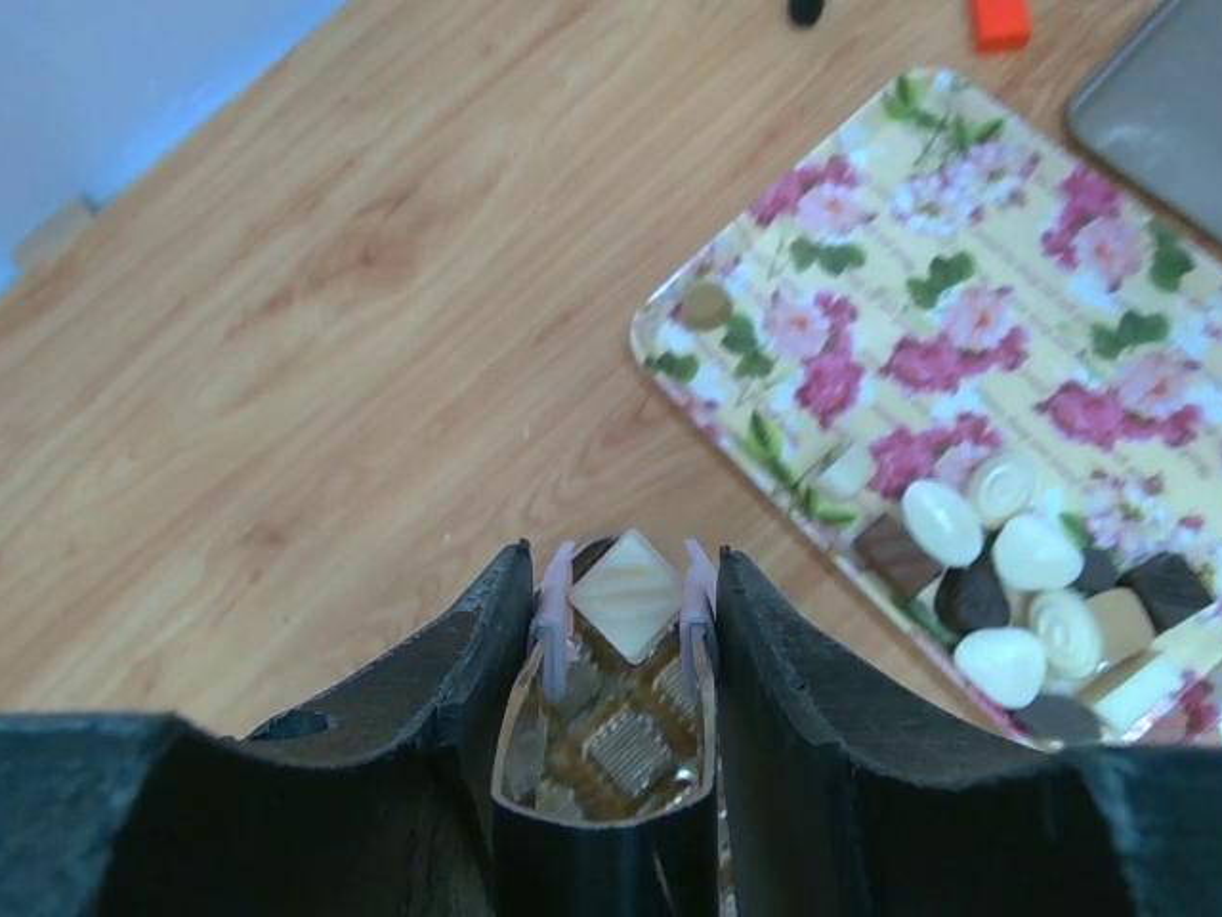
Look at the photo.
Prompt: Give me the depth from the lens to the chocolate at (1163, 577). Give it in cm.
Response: Approx. 33.4 centimetres.

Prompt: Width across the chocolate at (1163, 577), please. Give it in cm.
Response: Approx. 2.5 centimetres.

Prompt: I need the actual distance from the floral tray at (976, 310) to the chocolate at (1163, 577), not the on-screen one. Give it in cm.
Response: Approx. 14.1 centimetres.

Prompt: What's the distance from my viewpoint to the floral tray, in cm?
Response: Approx. 38.6 centimetres.

